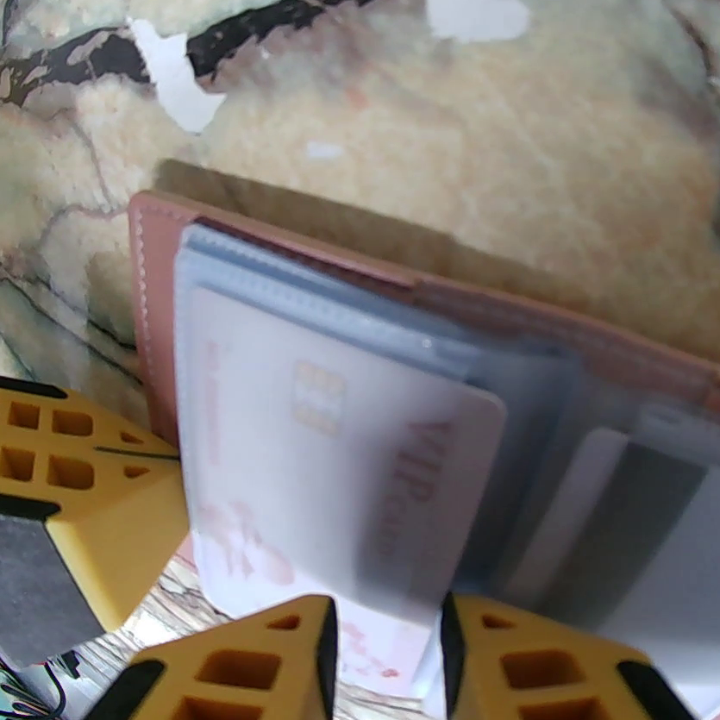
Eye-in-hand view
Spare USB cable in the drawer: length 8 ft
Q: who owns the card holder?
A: I can't tell who owns it from the photo.
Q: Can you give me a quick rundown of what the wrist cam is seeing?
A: An open card holder with clear plastic sleeves is lying on a marble-patterned surface, with cards in the sleeves. Yellow and black gripper parts show at the left and bottom edges. The surface looks worn, with some pale patches and a dark streak near the top.
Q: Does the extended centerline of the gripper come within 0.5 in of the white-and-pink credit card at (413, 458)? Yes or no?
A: No.
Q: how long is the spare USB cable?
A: 8 ft
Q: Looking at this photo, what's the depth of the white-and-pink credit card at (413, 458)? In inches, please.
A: Roughly 3.2 in from the viewpoint.
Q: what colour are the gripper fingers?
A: They're yellow with black parts.
